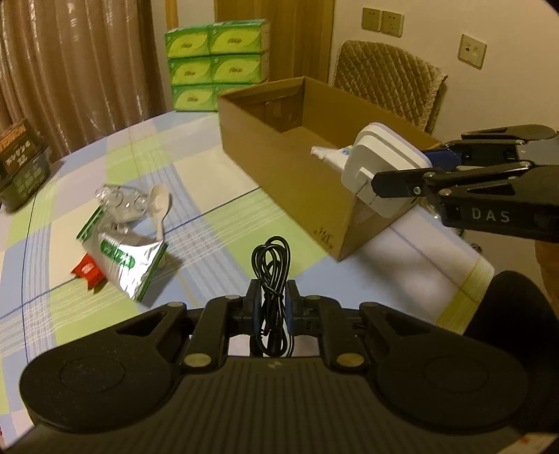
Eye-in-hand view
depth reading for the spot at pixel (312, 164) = 10.9 in
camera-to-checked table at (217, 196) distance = 16.3 in
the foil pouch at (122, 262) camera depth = 10.8 in
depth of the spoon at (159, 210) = 15.2 in
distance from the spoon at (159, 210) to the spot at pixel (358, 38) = 34.5 in
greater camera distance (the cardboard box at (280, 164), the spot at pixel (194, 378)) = the cardboard box at (280, 164)
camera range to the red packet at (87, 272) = 11.2 in
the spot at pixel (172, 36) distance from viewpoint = 19.3 in
